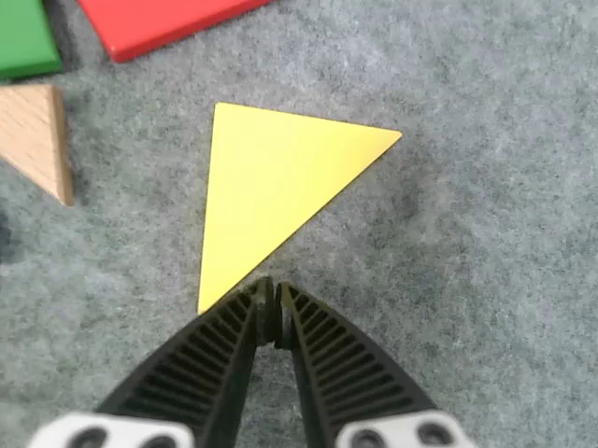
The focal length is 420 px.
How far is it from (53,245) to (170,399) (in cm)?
6.8

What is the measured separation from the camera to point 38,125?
128 mm

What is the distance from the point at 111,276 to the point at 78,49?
7.2cm

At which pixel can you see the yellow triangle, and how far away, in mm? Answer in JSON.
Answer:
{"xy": [271, 187], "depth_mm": 145}

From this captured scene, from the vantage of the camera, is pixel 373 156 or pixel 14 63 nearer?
pixel 14 63

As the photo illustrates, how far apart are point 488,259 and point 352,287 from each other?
5.8 cm

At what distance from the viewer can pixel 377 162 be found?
0.518 ft

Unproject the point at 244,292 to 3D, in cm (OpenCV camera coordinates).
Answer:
(-1.4, 2.1, 12.1)

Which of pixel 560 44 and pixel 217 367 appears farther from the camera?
pixel 560 44

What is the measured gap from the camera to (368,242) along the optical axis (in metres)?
0.152

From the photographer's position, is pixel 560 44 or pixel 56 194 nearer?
pixel 56 194

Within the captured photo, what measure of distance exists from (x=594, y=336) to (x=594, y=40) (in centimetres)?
13.1

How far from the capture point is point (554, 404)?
0.545 feet

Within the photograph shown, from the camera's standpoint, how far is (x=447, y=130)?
0.544ft

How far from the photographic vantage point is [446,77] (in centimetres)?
16.8

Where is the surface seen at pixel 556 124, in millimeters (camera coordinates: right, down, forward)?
(111, -40, 179)

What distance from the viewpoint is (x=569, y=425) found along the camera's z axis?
167mm

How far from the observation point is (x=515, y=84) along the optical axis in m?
0.176
